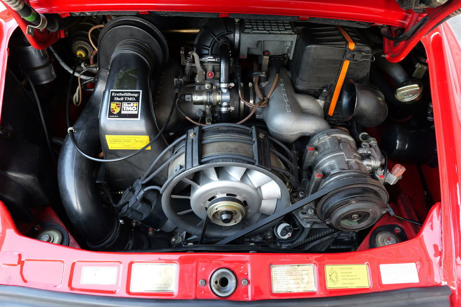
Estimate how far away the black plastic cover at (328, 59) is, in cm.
82.7
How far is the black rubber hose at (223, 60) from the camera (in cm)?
75.0
